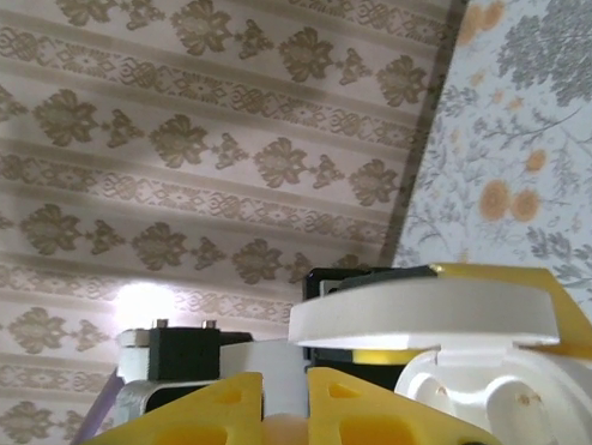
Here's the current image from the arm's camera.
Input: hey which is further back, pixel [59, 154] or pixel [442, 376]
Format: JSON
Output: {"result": "pixel [59, 154]"}
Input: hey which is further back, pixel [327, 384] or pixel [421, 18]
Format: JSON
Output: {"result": "pixel [421, 18]"}
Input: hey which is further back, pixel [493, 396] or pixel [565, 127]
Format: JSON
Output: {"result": "pixel [565, 127]"}
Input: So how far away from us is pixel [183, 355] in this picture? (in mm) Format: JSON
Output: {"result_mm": 147}
